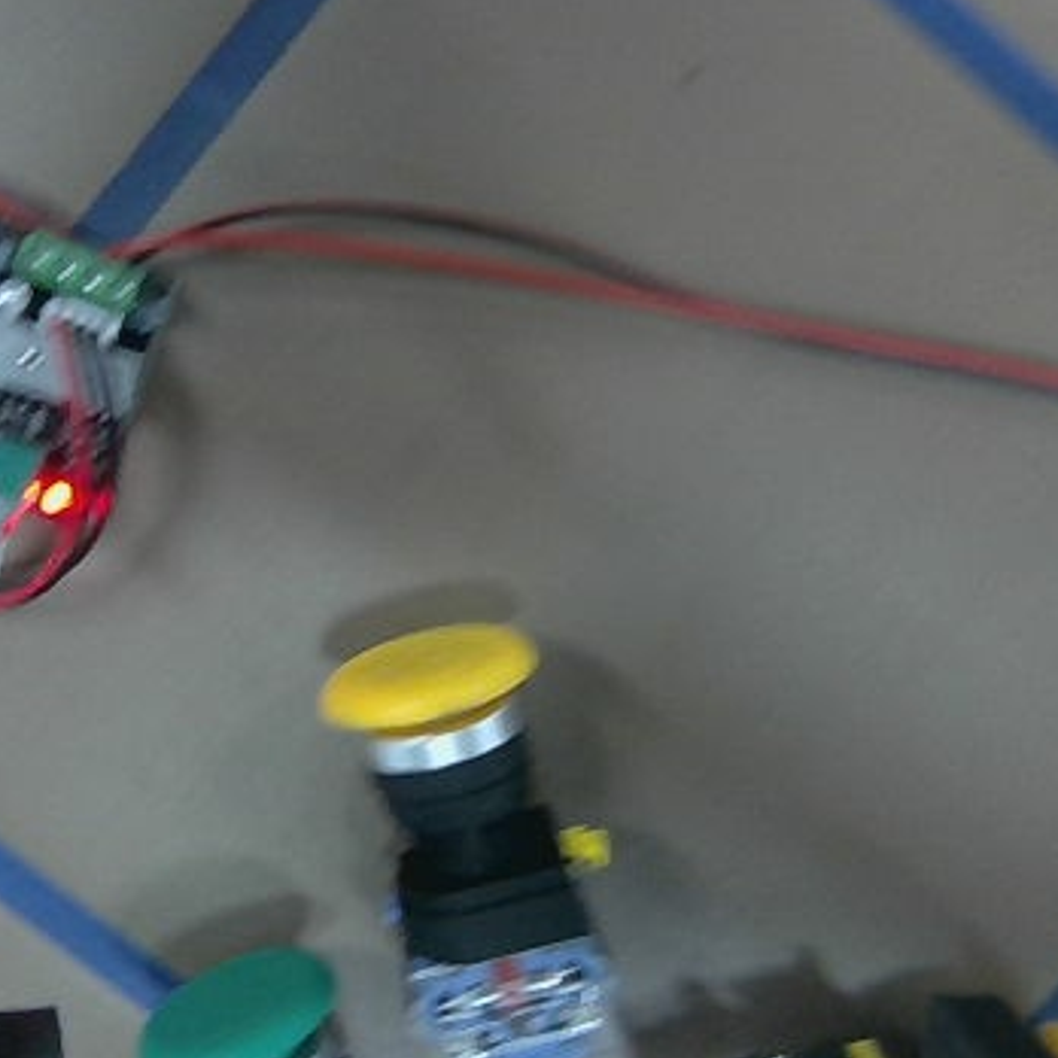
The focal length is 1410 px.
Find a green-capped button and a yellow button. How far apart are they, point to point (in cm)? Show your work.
Green-capped button: at (232, 1032), depth ~ 24.7 cm
Yellow button: at (442, 676), depth ~ 23.7 cm
Gap in the image plane ~ 7.3 cm
Depth gap = 24.7 - 23.7 = 1.0 cm
Straight-line distance = sqrt(gap in the image plane**2 + depth gap**2) = sqrt(7.3**2 + 1.0**2) = 7.4 cm
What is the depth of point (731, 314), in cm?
25.9
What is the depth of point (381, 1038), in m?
0.28
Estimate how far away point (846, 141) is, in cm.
25.7
